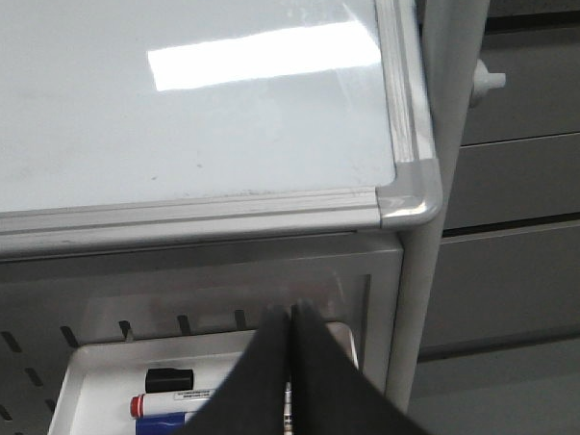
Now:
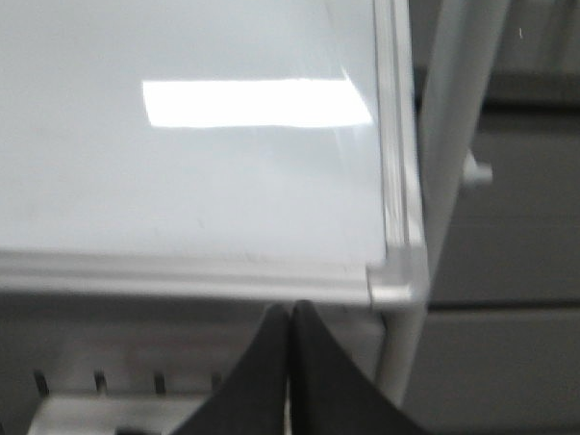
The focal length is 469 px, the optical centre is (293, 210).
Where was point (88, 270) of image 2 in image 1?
[89, 222]
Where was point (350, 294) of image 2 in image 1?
[359, 216]
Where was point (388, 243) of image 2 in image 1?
[396, 162]
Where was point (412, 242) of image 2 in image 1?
[422, 156]
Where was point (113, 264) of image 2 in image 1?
[112, 213]
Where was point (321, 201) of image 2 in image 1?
[322, 125]
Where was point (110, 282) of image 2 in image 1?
[112, 231]
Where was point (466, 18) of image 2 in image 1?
out of view
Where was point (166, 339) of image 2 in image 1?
[183, 282]
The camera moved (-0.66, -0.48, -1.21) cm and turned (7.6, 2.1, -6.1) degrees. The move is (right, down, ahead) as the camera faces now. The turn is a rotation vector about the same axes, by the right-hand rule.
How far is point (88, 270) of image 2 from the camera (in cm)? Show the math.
Match in image 1: (89, 222)
Lens distortion: small
With the camera's turn undone = (89, 222) rotated by (-7.6, -2.1, 6.1) degrees = (63, 262)
Disparity in x = 63 - 88 = -25 px
Pixels from centre = 63 - 293 = -230 px
Depth = (focal length * move right - pixels from centre * move ahead) / disparity = (469 * (-0.66) - (-230) * (-1.21)) / (-25) = (-309.54 - 278.3) / (-25) = -587.84 / (-25) = 23.5 cm
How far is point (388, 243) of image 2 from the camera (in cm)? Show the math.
Match in image 1: (396, 162)
Lens distortion: small
With the camera's turn undone = (396, 162) rotated by (-7.6, -2.1, 6.1) degrees = (379, 235)
Disparity in x = 379 - 388 = -9 px, too small to triangulate
Depth ~ 24.7 cm
